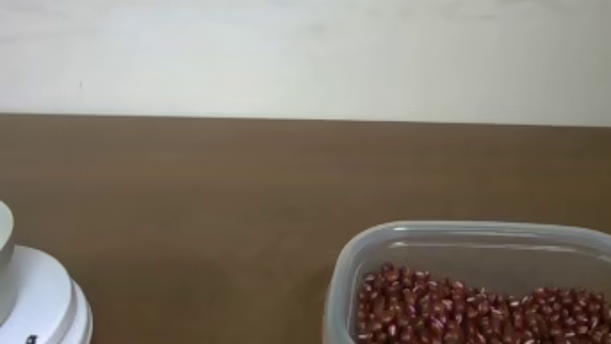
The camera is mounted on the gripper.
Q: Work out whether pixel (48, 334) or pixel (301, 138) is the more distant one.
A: pixel (301, 138)
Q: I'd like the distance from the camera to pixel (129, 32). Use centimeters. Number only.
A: 62.9
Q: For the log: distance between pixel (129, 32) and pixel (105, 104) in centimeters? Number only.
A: 9.1
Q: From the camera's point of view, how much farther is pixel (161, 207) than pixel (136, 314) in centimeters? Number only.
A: 11.6
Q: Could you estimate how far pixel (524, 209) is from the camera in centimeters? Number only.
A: 45.6
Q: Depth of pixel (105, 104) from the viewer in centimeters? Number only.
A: 67.4
